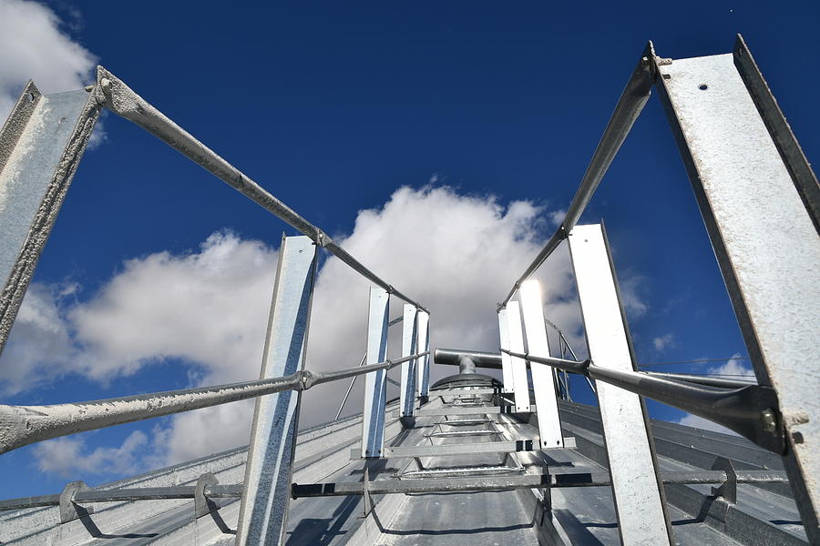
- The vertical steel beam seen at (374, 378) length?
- 3.1 ft.
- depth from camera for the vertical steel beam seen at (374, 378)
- 9.0 ft.
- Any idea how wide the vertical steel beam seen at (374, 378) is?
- 0.4 ft.
